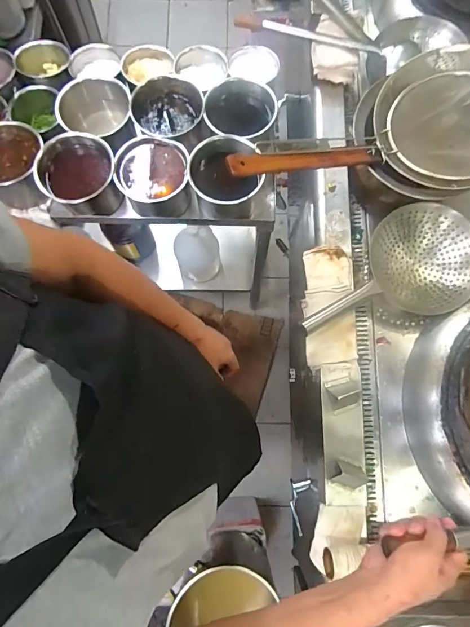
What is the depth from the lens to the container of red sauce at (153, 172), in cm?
84.4
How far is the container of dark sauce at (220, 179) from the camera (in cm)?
81.7
